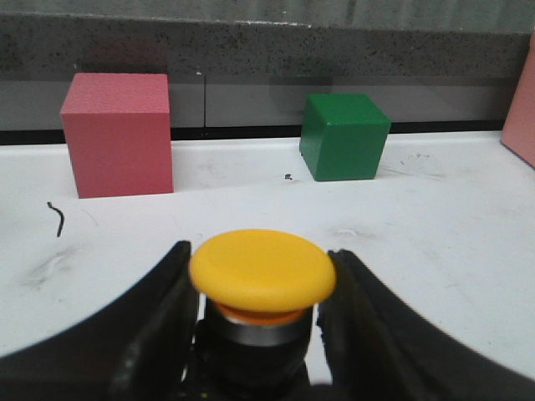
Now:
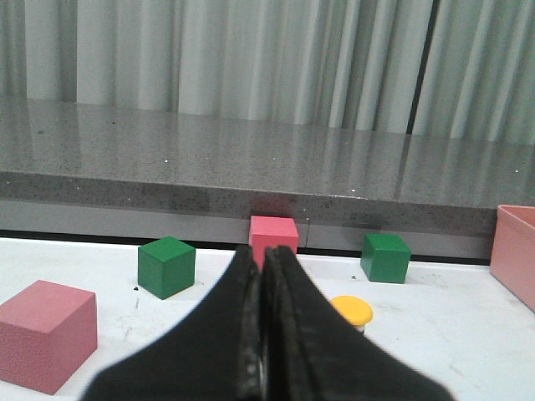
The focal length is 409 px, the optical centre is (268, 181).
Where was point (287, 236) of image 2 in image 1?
[147, 113]
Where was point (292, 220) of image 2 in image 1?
[163, 77]
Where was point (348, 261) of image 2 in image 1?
[278, 145]
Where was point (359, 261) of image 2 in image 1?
[297, 143]
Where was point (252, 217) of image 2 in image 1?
[77, 76]
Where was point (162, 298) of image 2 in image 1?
out of view
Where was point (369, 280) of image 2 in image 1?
[316, 179]
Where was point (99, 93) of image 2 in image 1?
out of view
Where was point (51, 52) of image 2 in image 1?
out of view
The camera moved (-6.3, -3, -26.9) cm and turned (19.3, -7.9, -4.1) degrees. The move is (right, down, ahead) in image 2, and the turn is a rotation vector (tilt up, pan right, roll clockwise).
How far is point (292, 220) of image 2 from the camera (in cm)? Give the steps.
In image 1: (163, 77)
Lens distortion: small
Corrected for the turn = (163, 77) rotated by (-19.3, 7.9, 4.1) degrees = (226, 213)
Disparity in x = 226 - 292 = -66 px
Pixels from centre = 226 - 268 = -42 px
Depth = (focal length · move right - pixels from centre · move ahead) / disparity = (409 · (-6.3) - (-42) · (-26.9)) / (-66) = (-2576.7 - 1129.8) / (-66) = -3706.5 / (-66) = 56.2 cm
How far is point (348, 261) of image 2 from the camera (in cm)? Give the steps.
In image 1: (278, 145)
Lens distortion: small
Corrected for the turn = (278, 145) rotated by (-19.3, 7.9, 4.1) degrees = (334, 289)
Disparity in y = 289 - 261 = 28 px
Pixels from centre = 289 - 181 = 108 px
Depth = (focal length · move down - pixels from centre · move ahead) / disparity = (409 · (-3) - 108 · (-26.9)) / 28 = (-1227 - (-2905.2)) / 28 = 1678.2 / 28 = 59.9 cm
